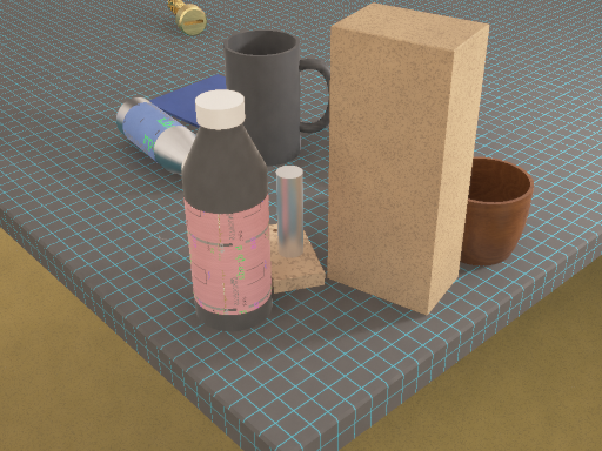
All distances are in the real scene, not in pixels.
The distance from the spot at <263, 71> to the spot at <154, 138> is 12cm.
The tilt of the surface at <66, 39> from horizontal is 0°.
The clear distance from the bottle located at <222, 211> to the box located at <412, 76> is 5cm.
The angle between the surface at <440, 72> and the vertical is 0°.
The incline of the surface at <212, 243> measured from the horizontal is 90°.
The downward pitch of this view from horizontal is 33°.
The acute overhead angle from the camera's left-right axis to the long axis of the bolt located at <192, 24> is 65°.
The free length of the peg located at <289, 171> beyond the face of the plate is 7cm.
